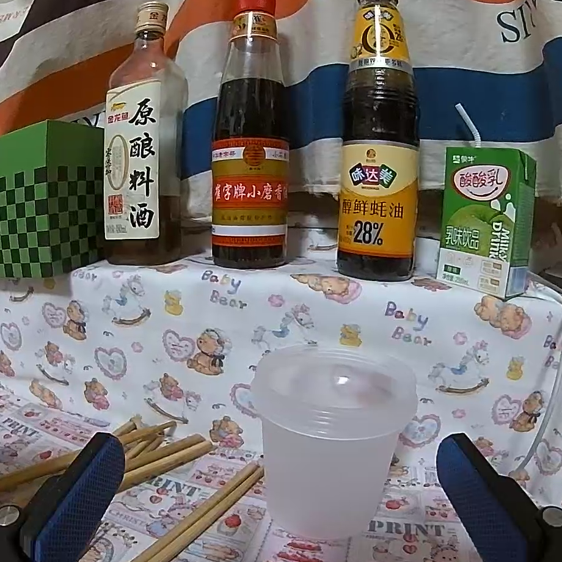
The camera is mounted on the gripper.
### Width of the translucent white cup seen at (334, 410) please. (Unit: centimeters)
About 7.3 cm.

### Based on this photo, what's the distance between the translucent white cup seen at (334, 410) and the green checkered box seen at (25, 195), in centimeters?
My estimate is 28.9 cm.

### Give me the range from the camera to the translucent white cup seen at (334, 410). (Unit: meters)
0.180 m, roughly.

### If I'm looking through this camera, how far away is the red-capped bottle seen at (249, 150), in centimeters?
25.7 cm from the camera.

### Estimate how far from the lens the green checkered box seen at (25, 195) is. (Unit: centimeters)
Somewhere near 24.4 cm.

